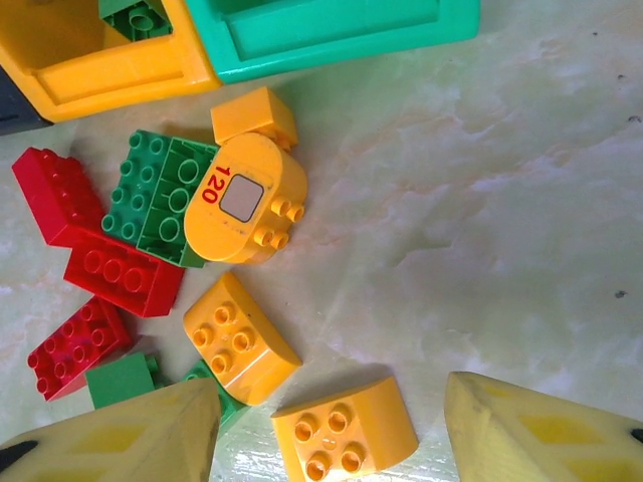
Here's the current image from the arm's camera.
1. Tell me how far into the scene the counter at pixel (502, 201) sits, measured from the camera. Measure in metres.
~0.172 metres.
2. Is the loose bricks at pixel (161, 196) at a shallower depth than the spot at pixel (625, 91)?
No.
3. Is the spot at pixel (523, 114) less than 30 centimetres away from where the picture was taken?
Yes.
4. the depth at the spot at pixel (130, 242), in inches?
~8.4 inches.
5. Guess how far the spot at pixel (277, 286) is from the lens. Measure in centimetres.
~20.3 centimetres.
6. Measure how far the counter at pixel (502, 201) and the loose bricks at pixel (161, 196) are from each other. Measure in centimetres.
~17.2 centimetres.
